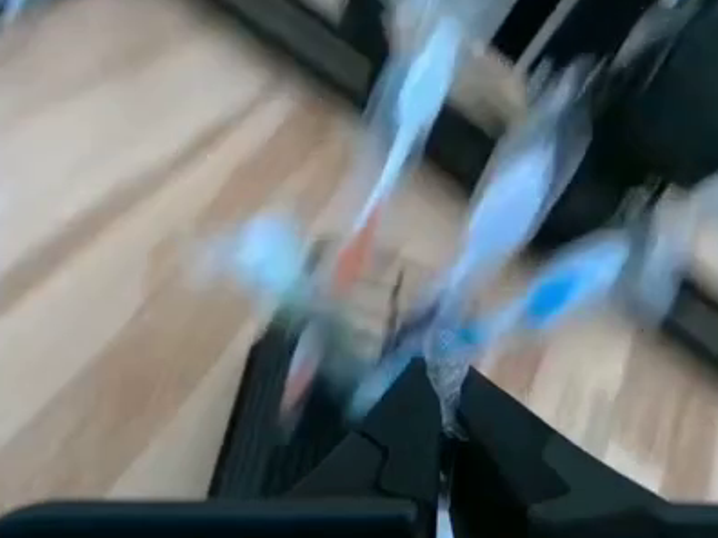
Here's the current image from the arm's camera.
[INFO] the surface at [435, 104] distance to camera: 18.9 cm
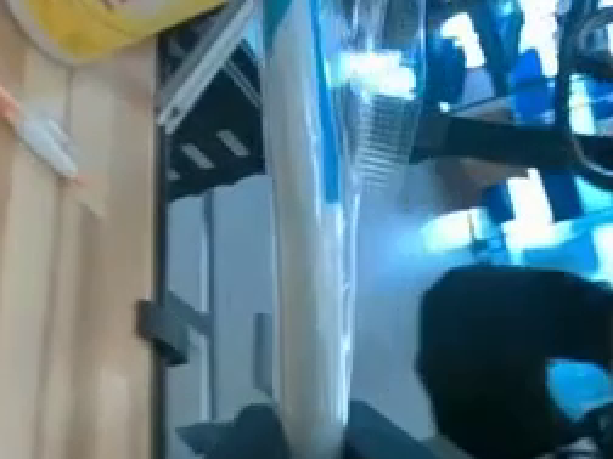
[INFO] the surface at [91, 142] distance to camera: 52.3 cm
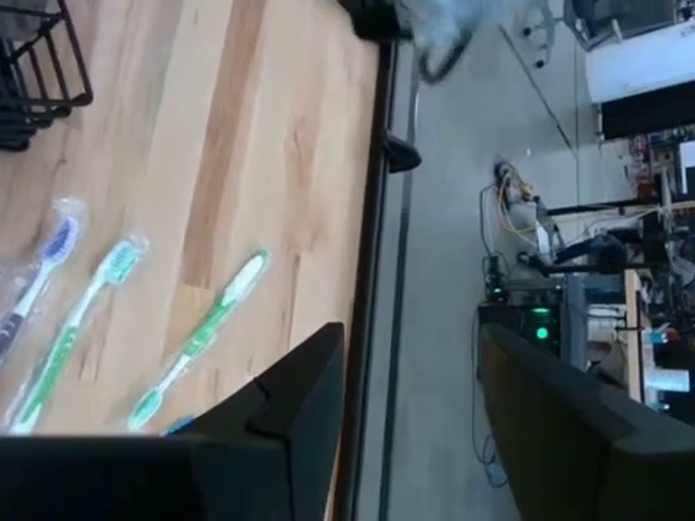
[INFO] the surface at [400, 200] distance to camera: 234.2 cm
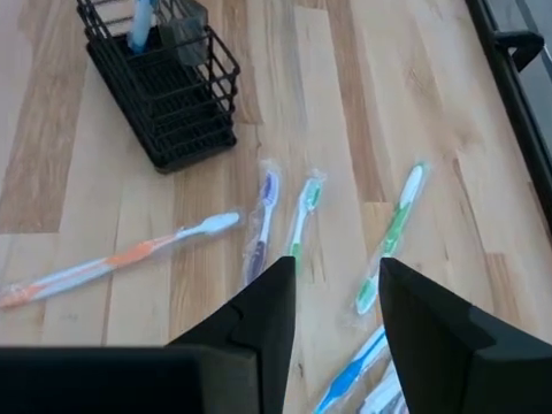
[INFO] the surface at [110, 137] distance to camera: 35.1 cm
